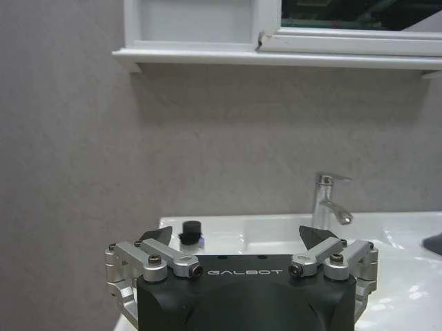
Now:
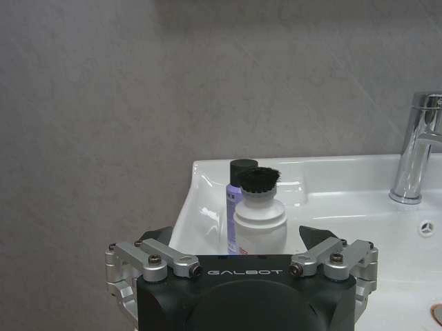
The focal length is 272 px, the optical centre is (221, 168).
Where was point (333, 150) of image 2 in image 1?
[268, 210]
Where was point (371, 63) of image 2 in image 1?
[290, 148]
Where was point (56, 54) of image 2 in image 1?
[59, 134]
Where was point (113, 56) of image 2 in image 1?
[103, 137]
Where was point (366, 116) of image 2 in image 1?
[290, 185]
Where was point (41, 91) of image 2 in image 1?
[42, 160]
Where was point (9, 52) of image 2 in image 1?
[22, 131]
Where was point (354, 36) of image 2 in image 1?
[278, 131]
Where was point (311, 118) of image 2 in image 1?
[250, 186]
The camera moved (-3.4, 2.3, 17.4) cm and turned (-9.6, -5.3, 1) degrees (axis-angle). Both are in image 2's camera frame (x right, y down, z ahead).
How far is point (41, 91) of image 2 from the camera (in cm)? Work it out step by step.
Same point in image 1: (42, 160)
Lens distortion: small
Without the rotation = (42, 160) rotated by (9.6, 5.3, -1) degrees = (73, 118)
Parallax in x = 73 - 41 = 32 px
Pixels from centre = 73 - 221 = -148 px
Depth = (focal length * move right - pixels from centre * move ahead) / parallax = (272 * (-3.4) - (-148) * 17.4) / 32 = (-924.8 - (-2575.2)) / 32 = 1650.4 / 32 = 51.6 cm
